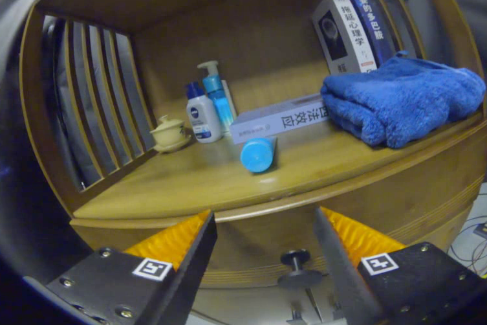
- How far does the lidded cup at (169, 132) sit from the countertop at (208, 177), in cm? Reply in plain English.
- The direct distance between the countertop and the lidded cup works out to 23.1cm.
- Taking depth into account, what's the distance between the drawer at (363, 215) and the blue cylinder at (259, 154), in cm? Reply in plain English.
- A string stretched from the drawer to the blue cylinder would measure 11.0cm.
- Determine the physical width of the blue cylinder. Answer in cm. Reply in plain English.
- To grasp the blue cylinder, the gripper must open about 3.1cm.
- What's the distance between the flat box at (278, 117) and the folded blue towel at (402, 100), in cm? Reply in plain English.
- The folded blue towel lies at a distance from the flat box of about 20.2cm.
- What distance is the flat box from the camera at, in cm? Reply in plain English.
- The flat box has a depth from the camera of 32.5cm.
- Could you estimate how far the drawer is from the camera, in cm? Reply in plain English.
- From where the picture was taken, the drawer is about 14.8cm away.
